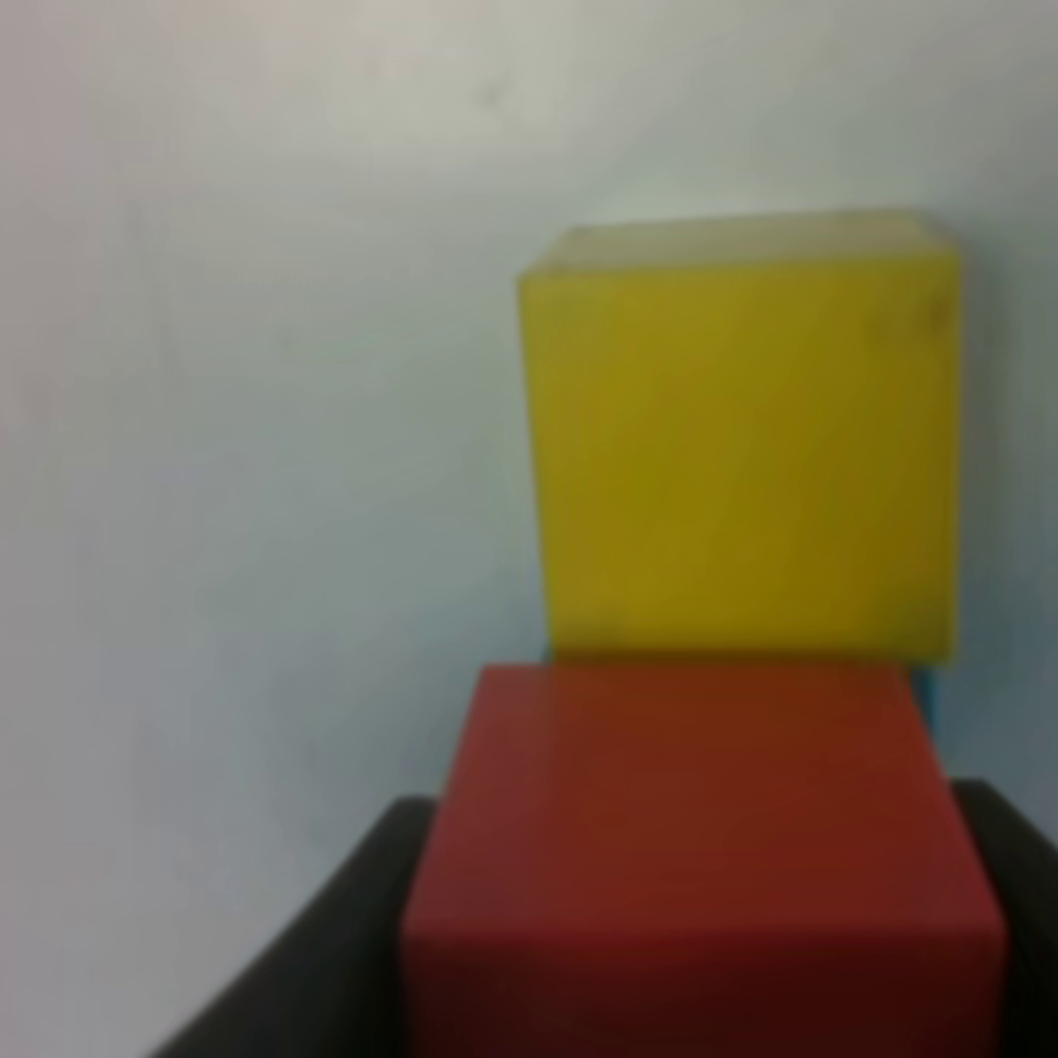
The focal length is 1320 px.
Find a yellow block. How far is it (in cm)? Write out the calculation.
Position in the image: (743, 384)
Edges: (532, 436), (957, 436)
Span in the image = 957 - 532 = 425 px
Actual span ≈ 4.1 cm
Distance from the camera = focal length × actual span / span in the image = 1320 × 4.1 / 425 = 12.7 cm
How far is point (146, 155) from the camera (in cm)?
16.1
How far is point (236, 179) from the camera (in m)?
0.162
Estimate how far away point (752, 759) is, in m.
0.125
